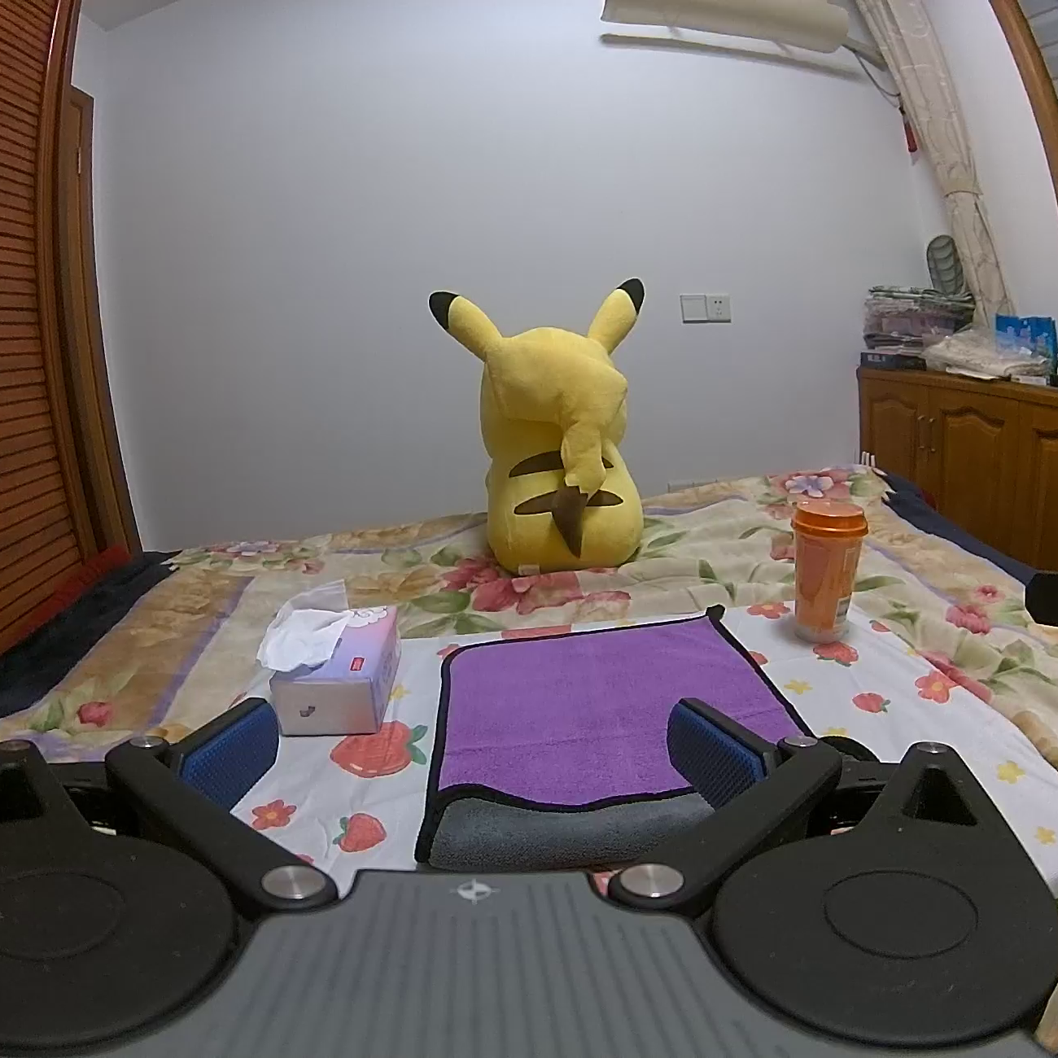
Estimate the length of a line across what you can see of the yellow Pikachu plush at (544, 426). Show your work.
Physical size ~ 35.2 cm
Edges: (538, 328), (555, 570)
Size in the image = sqrt((555 - 538)**2 + (570 - 328)**2) = 243 px
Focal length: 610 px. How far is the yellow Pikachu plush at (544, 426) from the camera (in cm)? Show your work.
Distance from the camera = focal length * physical size / size in the image = 610 * 35.2 / 243 = 88.4 cm
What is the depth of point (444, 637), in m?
0.670
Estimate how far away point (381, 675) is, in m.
0.514
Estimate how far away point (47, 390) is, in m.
0.770
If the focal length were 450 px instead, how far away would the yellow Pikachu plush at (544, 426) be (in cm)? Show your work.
Distance from the camera = focal length * physical size / size in the image = 450 * 35.2 / 243 = 65.2 cm
